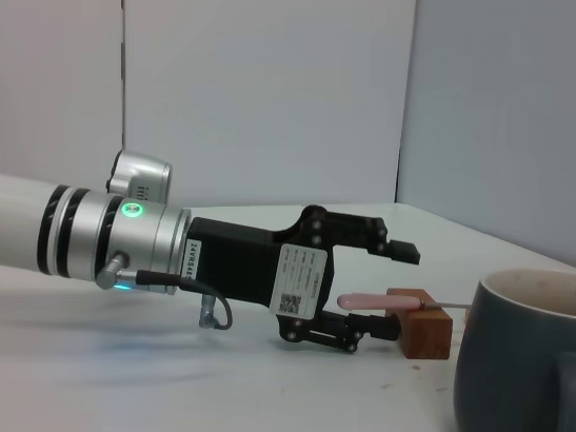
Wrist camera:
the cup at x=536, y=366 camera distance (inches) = 11
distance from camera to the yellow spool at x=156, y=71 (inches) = Yellow spool not visible
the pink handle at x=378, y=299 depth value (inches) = 17
